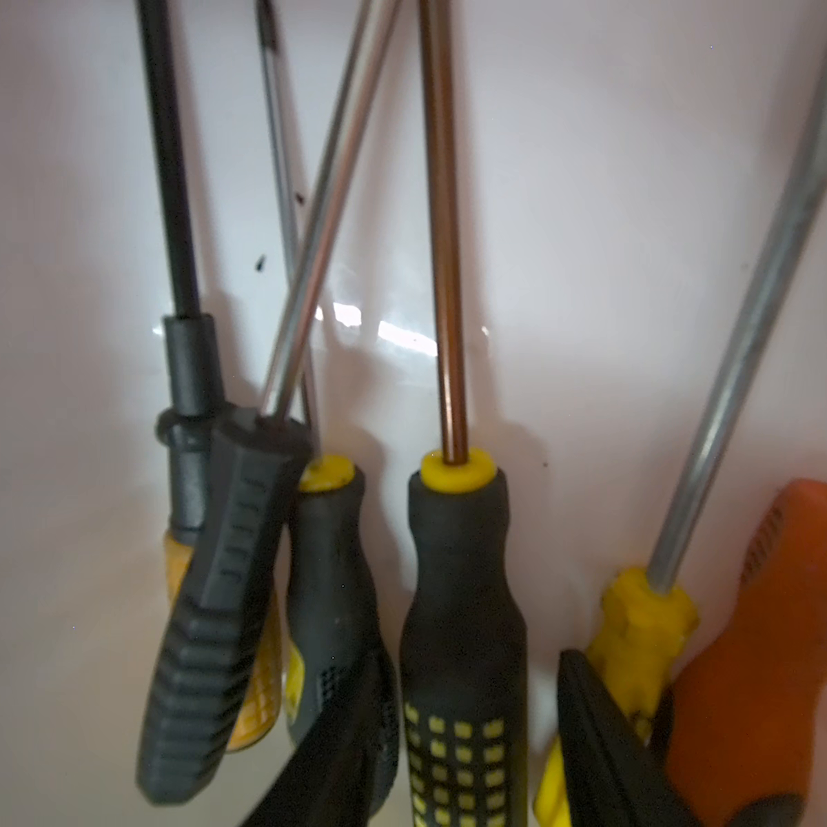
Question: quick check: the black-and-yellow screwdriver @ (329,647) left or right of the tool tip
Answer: I'd say left.

